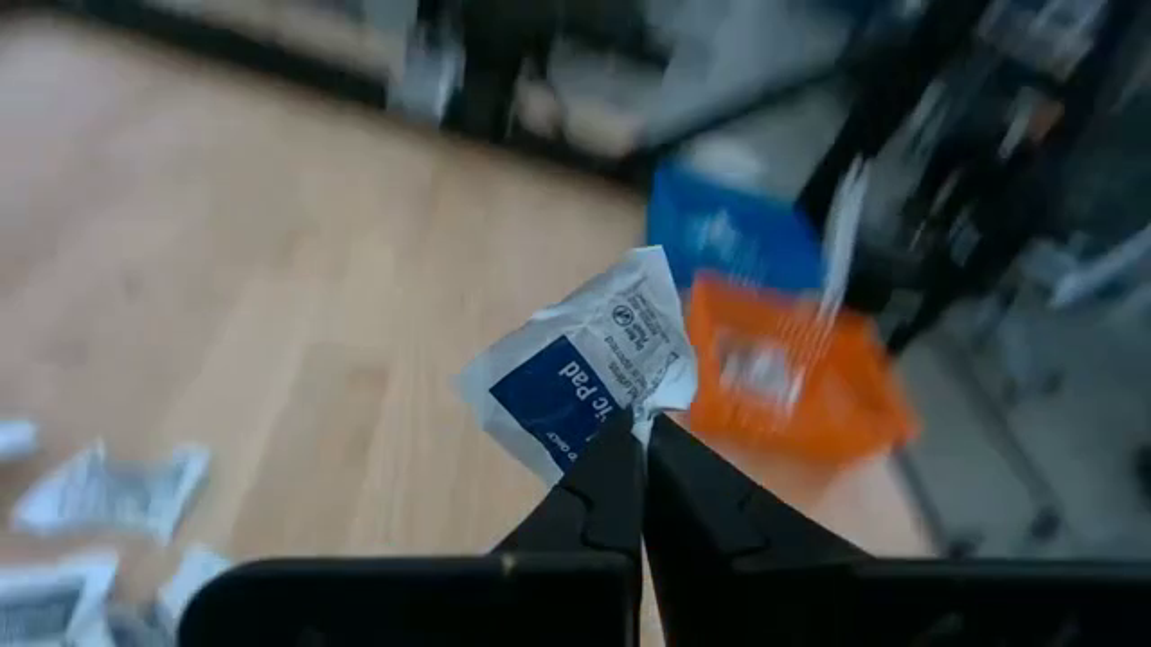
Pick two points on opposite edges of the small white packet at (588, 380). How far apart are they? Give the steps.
Physical size ~ 4.7 cm
Opposite edges: (498, 440), (682, 319)
Size in the image = sqrt((682 - 498)**2 + (440 - 319)**2) = 220 px
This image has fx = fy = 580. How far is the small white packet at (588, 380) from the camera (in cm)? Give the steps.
Distance from the camera = focal length * physical size / size in the image = 580 * 4.7 / 220 = 12.4 cm
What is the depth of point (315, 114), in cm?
50.7
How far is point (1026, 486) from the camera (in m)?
1.924
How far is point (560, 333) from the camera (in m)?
0.122
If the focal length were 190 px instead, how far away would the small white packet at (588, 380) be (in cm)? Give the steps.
Distance from the camera = focal length * physical size / size in the image = 190 * 4.7 / 220 = 4.1 cm
